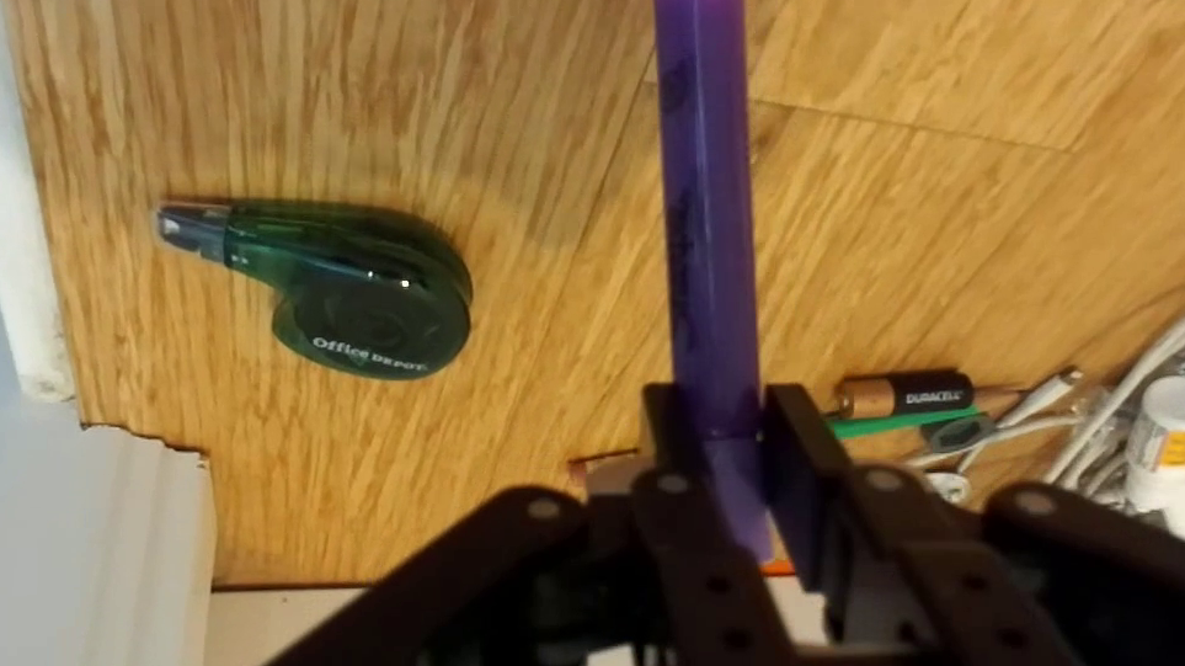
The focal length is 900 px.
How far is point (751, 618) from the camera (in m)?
0.092
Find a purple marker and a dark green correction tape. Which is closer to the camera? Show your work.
Purple marker: pixel (709, 193), depth ≈ 16.5 cm
Dark green correction tape: pixel (367, 297), depth ≈ 23.4 cm
Compare the depths: 16.5 < 23.4
Closer: purple marker
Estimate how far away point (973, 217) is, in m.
0.273
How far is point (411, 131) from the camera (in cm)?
22.5
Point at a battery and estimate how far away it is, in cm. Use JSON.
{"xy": [902, 394], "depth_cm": 32.0}
